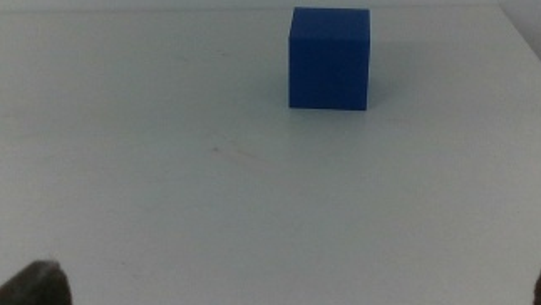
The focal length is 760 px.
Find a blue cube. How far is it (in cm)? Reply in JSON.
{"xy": [327, 57], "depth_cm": 46.8}
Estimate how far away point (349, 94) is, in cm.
48.2
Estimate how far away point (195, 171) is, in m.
0.431
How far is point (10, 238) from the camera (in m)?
0.381
